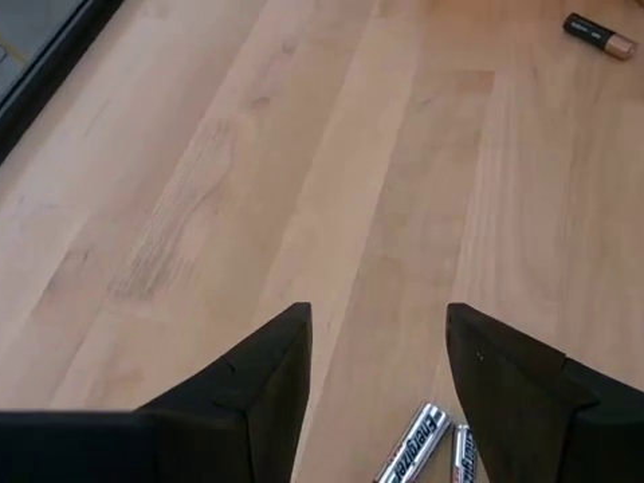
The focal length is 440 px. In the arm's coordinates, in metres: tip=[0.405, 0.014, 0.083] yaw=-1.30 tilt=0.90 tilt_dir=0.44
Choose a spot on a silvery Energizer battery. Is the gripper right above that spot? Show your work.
Silvery Energizer battery: pixel (430, 423)
Going straight down, the gripper lands at: (418, 394)
Error right in the picture: about 0.004 m
Error up in the picture: about -0.012 m
Picture right, in the arm's axes = (cos(yaw), sin(yaw)) = (cos(-1.30), sin(-1.30)) = (0.267, -0.964)
Picture up, in the arm's axes = (-sin(yaw), cos(yaw)) = (0.964, 0.267)
Move = error right * picture right + error up * picture up = 0.004 * (0.267, -0.964) + (-0.012) * (0.964, 0.267) = (-0.011, -0.007) m
New position = tip + move = (0.405, 0.014) + (-0.011, -0.007) = (0.394, 0.007) m
Distance to move = sqrt((-0.011)^2 + (-0.007)^2) = 0.013 m
Lined up (within 0.02 m)? 0.013 < 0.02, so yes
